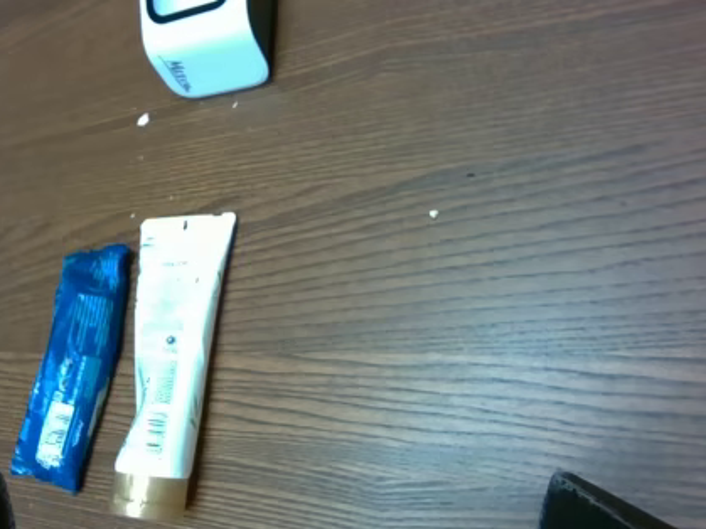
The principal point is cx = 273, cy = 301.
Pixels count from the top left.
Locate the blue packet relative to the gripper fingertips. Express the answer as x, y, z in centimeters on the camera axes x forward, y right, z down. (29.7, -14.3, 2.0)
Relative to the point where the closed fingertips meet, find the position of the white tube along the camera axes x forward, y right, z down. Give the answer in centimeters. (30.7, -6.3, -7.7)
